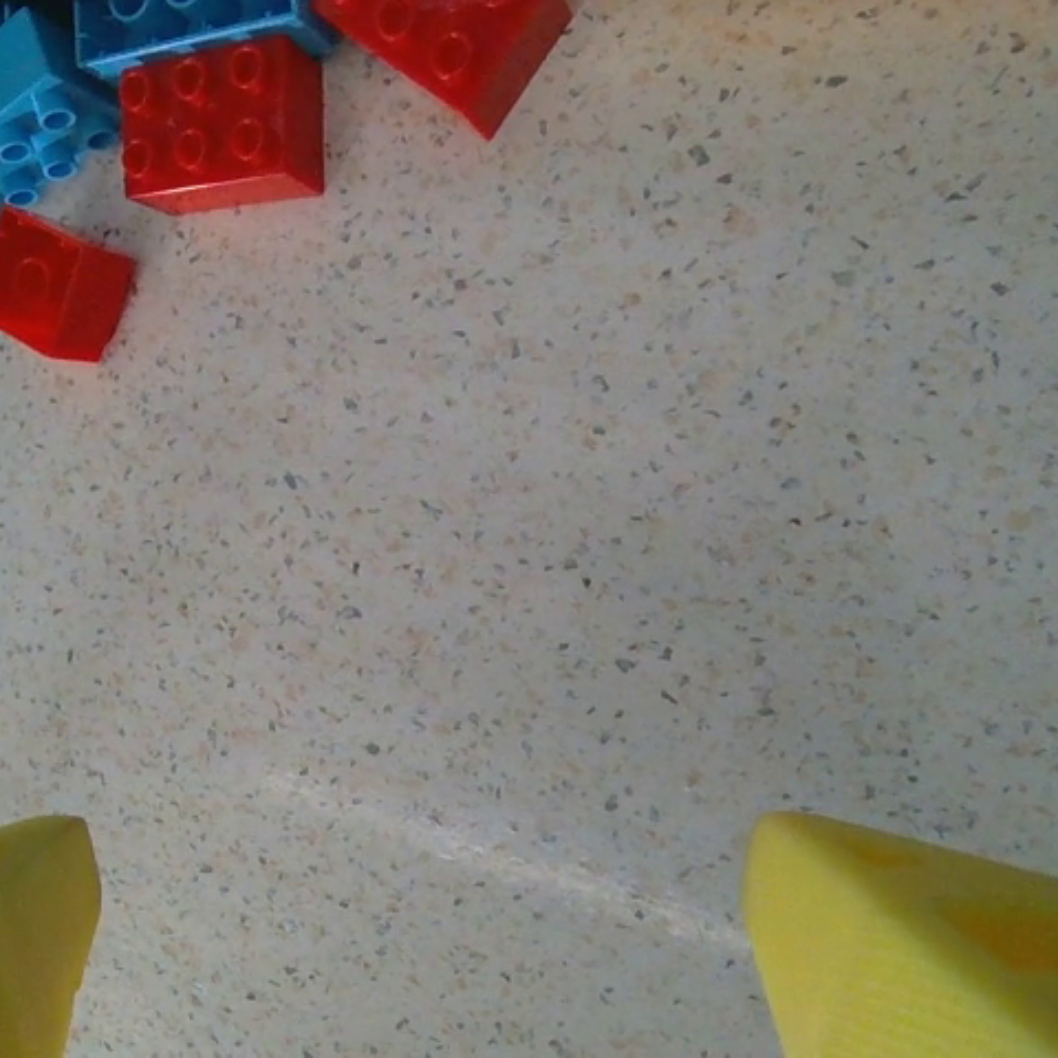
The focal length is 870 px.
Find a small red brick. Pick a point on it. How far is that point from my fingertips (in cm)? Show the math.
Where the fingertips would meet: at (417, 858), depth ≈ 9.3 cm
Small red brick: at (54, 283), depth ≈ 22.7 cm
Ahead = object depth - fingertip depth = 22.7 - 9.3 = 13.4 cm
Right of the fingertips ≈ -9.4 cm
Down from the fingertips ≈ -10.2 cm
Distance = sqrt(ahead^2 + right^2 + down^2) = sqrt(13.4^2 + (-9.4)^2 + (-10.2)^2) = 19.3 cm
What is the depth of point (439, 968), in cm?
22.9
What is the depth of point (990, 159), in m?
0.164
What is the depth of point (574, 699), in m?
0.207
